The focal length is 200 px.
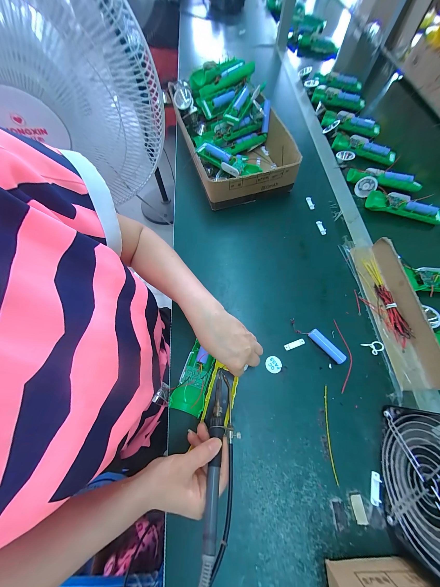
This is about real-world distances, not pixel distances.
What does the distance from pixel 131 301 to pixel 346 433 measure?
37.5 cm

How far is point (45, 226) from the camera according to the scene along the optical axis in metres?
0.169

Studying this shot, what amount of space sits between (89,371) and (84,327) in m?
0.043

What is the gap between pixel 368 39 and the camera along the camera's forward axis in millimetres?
1026

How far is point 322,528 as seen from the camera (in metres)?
0.263

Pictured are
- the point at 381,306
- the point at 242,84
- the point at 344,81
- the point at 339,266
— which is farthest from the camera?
the point at 344,81

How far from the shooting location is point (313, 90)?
0.717m

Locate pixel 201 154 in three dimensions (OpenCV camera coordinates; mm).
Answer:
(-45, -337, 481)

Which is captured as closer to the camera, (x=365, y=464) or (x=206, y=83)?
(x=365, y=464)

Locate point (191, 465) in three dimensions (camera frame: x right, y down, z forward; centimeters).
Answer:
(-3.4, 20.0, 23.0)

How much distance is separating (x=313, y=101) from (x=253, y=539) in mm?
1164

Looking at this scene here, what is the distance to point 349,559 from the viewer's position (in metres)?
0.249

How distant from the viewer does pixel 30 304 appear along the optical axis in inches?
6.18

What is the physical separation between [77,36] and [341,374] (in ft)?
2.293

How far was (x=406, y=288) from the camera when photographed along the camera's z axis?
363 mm

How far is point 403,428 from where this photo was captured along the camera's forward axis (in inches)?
10.53

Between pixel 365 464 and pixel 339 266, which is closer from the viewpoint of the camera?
pixel 365 464

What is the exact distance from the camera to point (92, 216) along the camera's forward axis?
0.238 metres

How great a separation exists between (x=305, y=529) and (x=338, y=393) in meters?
0.181

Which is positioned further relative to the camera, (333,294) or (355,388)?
(333,294)

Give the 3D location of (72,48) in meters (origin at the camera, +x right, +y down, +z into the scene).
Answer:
(-0.254, -0.420, 0.340)

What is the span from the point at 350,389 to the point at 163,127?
600mm

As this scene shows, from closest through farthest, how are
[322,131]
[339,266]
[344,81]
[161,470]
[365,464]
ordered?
[161,470]
[365,464]
[339,266]
[322,131]
[344,81]
